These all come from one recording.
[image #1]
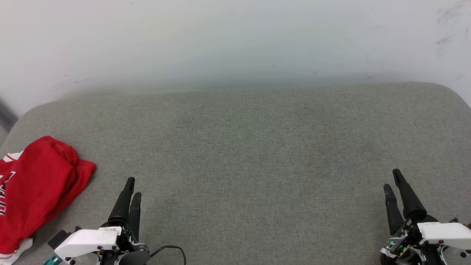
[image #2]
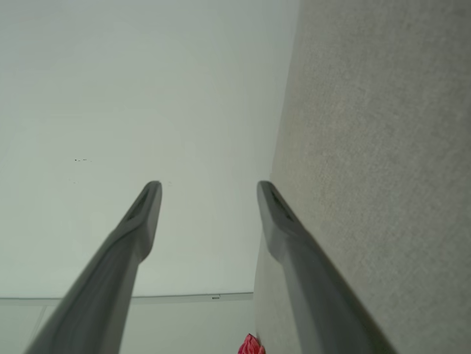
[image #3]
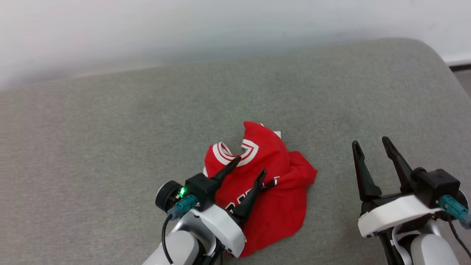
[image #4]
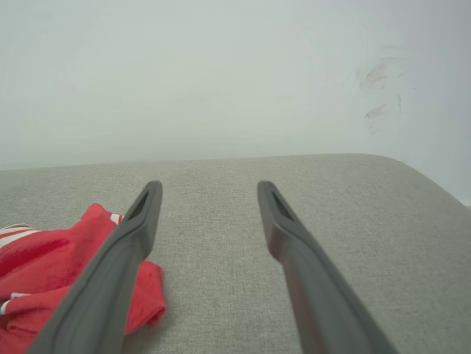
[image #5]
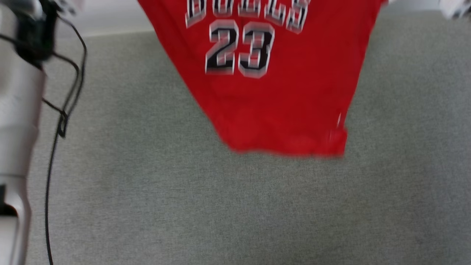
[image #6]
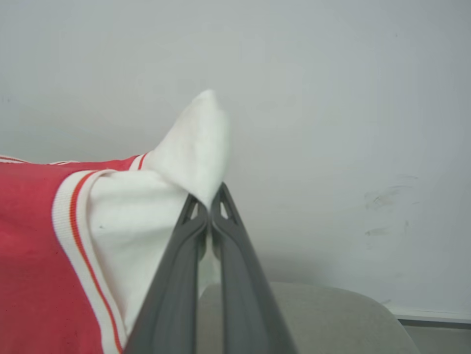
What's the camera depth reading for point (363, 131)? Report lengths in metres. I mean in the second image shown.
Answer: 0.186
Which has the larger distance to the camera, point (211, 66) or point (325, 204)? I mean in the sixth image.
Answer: point (325, 204)
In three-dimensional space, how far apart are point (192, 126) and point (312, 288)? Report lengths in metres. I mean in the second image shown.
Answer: 0.593
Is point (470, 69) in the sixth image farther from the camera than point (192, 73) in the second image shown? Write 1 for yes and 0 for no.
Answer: 0
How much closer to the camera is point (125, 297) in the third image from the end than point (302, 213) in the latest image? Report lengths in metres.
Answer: 0.468
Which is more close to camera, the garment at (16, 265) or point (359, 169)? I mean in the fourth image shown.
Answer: garment at (16, 265)
